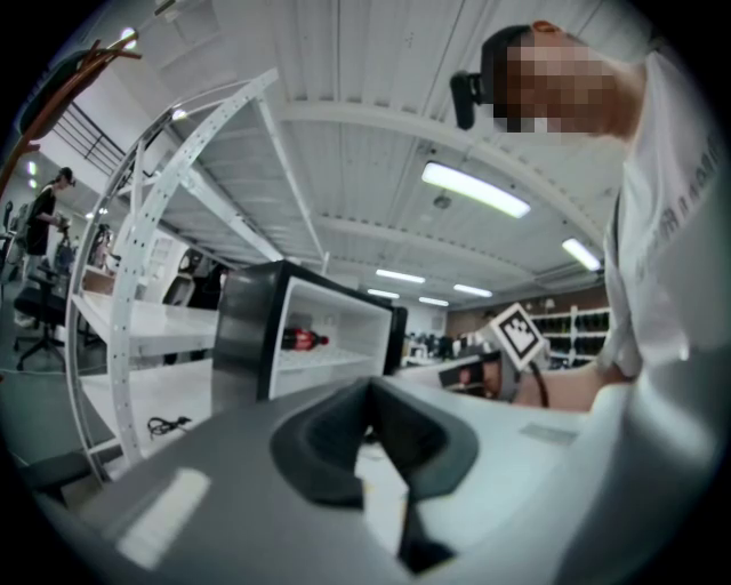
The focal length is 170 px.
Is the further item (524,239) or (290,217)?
(524,239)

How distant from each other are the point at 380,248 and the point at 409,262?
2.819 feet

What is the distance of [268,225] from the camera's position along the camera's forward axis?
1.336 m

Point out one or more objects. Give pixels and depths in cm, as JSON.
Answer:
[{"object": "fridge", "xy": [247, 331], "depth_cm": 25.7}]

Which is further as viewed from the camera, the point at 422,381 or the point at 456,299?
the point at 456,299

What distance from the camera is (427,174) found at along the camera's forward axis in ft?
4.205

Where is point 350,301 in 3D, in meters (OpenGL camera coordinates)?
(-0.038, -0.019, -0.382)

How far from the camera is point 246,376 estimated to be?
0.764 ft

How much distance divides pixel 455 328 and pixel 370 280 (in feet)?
11.373

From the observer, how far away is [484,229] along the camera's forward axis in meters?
2.302

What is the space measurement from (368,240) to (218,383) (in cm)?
334.5

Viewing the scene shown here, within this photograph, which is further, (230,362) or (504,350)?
(230,362)

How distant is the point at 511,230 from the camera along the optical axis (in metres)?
2.113

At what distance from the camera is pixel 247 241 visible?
604 millimetres

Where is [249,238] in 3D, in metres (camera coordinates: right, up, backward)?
(-0.470, 0.218, -0.595)

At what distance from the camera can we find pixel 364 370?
543 mm

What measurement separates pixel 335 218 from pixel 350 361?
2.830 meters

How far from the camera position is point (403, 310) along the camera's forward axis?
556mm
